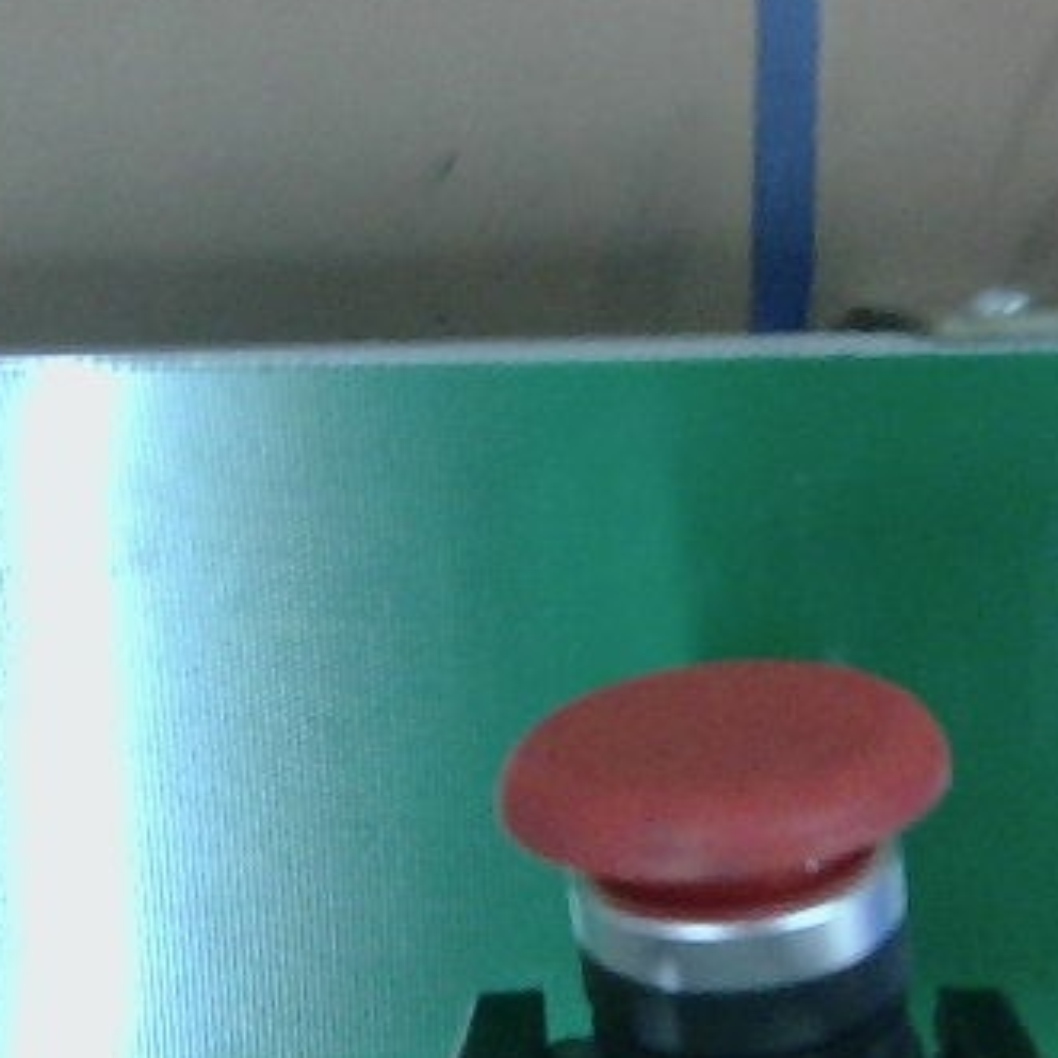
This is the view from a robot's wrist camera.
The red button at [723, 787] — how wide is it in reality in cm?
4.1 centimetres.
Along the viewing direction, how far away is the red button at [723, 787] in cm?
13.3 centimetres.
